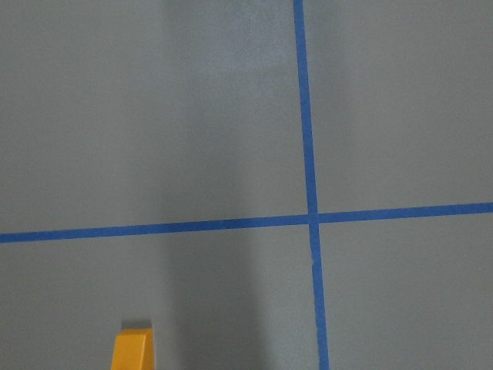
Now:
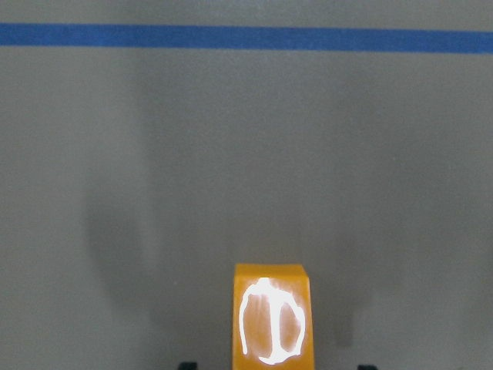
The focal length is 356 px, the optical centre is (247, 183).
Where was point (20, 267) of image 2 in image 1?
[35, 335]
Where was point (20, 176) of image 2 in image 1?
[34, 295]
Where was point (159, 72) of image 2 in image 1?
[88, 247]
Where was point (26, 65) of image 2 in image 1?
[35, 248]
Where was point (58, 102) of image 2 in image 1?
[48, 262]
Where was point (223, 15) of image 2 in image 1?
[112, 222]
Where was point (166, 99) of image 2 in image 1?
[92, 258]
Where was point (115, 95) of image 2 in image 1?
[71, 258]
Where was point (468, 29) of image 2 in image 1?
[216, 218]
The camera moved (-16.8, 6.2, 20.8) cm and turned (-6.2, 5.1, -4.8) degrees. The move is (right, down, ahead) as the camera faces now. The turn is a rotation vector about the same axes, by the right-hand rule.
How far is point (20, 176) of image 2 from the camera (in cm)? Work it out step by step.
Match in image 1: (34, 295)
Lens distortion: small
Without the rotation = (34, 295) rotated by (6.2, -5.1, 4.8) degrees = (-13, 239)
Disparity in y = 239 - 176 = 63 px
Pixels from centre = 239 - 183 = 56 px
Depth = (focal length * move down - pixels from centre * move ahead) / disparity = (356 * 6.2 - 56 * 20.8) / 63 = (2207.2 - 1164.8) / 63 = 1042.4 / 63 = 16.5 cm
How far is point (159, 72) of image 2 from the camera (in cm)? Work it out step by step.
Match in image 1: (88, 247)
Lens distortion: small
Without the rotation = (88, 247) rotated by (6.2, -5.1, 4.8) degrees = (47, 195)
Disparity in y = 195 - 72 = 123 px
Pixels from centre = 195 - 183 = 12 px
Depth = (focal length * move down - pixels from centre * move ahead) / disparity = (356 * 6.2 - 12 * 20.8) / 123 = (2207.2 - 249.6) / 123 = 1957.6 / 123 = 15.9 cm
